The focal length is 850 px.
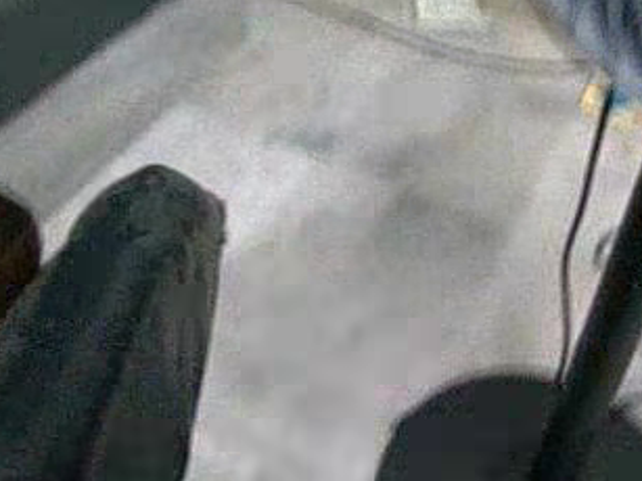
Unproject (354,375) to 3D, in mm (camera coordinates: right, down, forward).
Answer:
(34, 133, 865)

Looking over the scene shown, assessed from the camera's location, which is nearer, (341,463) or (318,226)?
(341,463)

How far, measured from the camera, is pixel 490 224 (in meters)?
0.984

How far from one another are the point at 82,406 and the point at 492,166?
1015 mm

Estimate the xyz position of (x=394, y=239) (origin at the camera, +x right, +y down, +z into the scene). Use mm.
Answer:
(83, -2, 970)

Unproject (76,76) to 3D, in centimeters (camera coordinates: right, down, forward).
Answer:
(-32.4, -21.9, 114.6)

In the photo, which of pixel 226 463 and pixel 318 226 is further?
pixel 318 226

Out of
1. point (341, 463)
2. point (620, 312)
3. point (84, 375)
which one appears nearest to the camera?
point (84, 375)

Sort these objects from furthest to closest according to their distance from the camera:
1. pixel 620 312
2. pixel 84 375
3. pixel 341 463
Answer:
pixel 341 463 → pixel 620 312 → pixel 84 375

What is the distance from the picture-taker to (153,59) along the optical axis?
3.848 ft

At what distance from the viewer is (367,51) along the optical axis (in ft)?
3.909

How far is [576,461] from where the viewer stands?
67.9 centimetres

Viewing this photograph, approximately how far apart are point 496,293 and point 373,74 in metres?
0.390

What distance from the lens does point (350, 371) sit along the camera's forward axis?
0.868m

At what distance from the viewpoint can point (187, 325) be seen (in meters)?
0.084

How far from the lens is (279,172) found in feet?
3.389

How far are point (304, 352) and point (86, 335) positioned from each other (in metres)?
0.820

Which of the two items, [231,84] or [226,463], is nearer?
[226,463]

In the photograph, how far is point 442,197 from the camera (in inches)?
39.77

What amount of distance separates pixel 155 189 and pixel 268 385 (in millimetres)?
785

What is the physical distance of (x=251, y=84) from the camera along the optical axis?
1139 mm

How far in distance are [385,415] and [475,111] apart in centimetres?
45.4

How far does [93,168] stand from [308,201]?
0.261 meters
